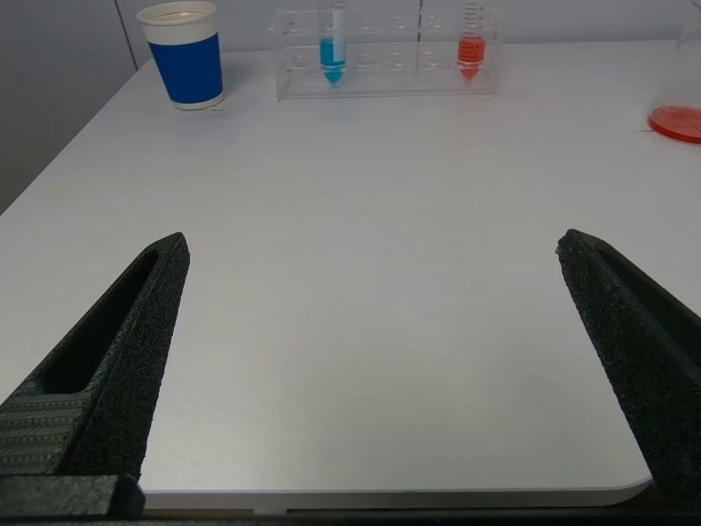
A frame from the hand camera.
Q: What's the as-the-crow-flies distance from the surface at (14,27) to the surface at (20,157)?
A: around 9.2 in
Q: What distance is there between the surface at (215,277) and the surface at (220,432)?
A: around 4.4 in
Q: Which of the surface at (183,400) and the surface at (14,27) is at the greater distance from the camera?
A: the surface at (14,27)
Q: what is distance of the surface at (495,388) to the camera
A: around 9.6 in
